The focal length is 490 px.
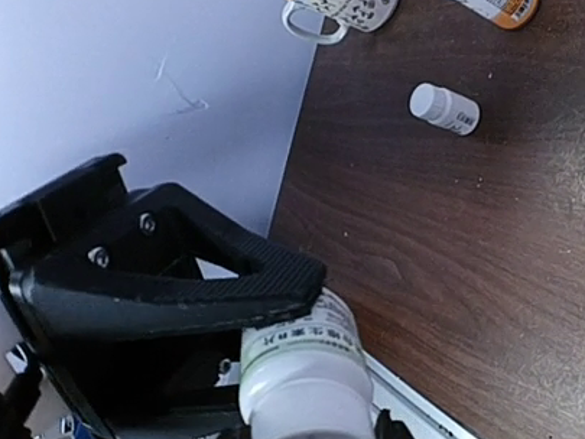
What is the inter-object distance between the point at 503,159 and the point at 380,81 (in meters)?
0.22

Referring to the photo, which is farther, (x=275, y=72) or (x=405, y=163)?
(x=275, y=72)

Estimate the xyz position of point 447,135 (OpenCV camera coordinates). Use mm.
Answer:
(144, -78, 437)

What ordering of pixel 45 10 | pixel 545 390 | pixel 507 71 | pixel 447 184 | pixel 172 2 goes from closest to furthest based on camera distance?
pixel 545 390
pixel 507 71
pixel 447 184
pixel 45 10
pixel 172 2

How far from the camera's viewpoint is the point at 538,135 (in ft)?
1.12

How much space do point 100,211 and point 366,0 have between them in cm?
46.0

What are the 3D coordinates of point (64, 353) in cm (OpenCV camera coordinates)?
(-6.9, 4.1, 13.4)

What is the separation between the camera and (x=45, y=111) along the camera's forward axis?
0.63m

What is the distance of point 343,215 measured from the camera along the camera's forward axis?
22.60 inches

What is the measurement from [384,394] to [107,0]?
62.7cm

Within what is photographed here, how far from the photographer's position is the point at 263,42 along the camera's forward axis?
0.73 meters

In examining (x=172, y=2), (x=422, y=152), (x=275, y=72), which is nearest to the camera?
(x=422, y=152)

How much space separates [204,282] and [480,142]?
344mm

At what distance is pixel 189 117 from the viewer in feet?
2.35

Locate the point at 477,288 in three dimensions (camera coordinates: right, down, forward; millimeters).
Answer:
(150, 57, 378)

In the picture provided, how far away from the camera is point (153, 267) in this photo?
0.15 metres

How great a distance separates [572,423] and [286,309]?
278 millimetres

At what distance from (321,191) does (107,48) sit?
369mm

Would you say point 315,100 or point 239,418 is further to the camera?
point 315,100

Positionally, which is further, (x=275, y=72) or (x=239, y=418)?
(x=275, y=72)

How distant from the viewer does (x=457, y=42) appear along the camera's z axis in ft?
1.44

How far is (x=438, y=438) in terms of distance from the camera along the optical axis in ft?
1.25

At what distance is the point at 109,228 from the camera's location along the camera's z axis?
14.1cm
